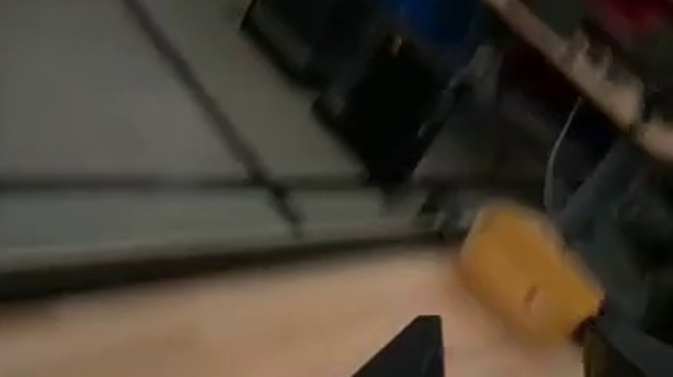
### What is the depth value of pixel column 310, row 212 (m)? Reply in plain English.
Close to 2.2 m.

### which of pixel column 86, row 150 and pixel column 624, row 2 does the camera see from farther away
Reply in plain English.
Pixel column 624, row 2, by depth.

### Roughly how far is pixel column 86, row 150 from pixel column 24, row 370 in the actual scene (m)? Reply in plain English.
Around 1.7 m.

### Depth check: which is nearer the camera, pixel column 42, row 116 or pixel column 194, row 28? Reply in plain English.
pixel column 42, row 116

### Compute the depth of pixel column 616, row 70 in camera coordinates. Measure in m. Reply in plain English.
The camera is 2.7 m from pixel column 616, row 70.

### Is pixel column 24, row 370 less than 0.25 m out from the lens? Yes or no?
No

